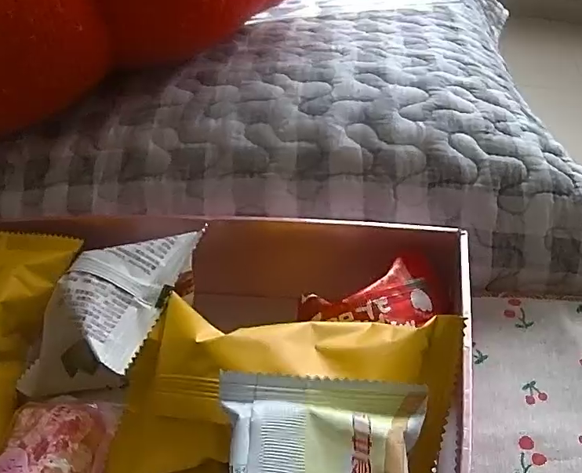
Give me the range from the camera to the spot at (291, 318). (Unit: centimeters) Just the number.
25.9
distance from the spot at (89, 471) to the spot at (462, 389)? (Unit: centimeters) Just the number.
13.2
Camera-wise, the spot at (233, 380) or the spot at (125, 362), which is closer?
spot at (233, 380)
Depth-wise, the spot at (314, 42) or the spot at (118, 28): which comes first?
spot at (118, 28)
